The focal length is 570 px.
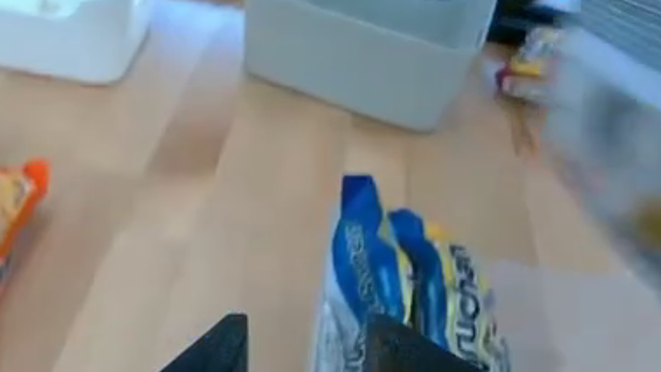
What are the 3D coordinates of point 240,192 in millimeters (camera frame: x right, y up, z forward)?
(-65, -5, 398)

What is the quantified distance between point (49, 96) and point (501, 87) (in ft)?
1.31

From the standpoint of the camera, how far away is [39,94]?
0.43 meters

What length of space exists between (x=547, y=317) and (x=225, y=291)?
207 mm

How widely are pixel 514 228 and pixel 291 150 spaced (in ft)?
0.57

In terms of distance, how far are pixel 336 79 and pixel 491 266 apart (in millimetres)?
193

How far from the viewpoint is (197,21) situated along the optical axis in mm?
553

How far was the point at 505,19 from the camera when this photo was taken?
635 mm

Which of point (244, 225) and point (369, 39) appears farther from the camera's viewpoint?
point (369, 39)

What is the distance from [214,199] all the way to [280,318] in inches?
4.11

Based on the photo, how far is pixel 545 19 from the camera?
0.65 m

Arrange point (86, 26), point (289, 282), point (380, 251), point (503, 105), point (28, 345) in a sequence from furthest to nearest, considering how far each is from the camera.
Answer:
point (503, 105) > point (86, 26) > point (289, 282) > point (28, 345) > point (380, 251)

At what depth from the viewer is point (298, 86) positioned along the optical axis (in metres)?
0.49

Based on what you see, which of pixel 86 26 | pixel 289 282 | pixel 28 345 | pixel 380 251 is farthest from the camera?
pixel 86 26

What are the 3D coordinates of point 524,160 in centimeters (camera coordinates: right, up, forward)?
(15.7, 1.9, 49.5)

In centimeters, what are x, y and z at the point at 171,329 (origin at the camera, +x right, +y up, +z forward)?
(-9.1, -8.2, 30.6)

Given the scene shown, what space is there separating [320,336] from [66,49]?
32.8 centimetres

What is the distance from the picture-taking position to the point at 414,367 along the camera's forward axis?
82 millimetres

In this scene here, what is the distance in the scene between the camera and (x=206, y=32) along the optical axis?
0.54m

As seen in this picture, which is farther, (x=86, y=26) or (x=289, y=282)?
(x=86, y=26)

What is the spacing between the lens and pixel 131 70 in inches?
18.69

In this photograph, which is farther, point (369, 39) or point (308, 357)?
point (369, 39)

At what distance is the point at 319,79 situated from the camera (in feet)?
1.58
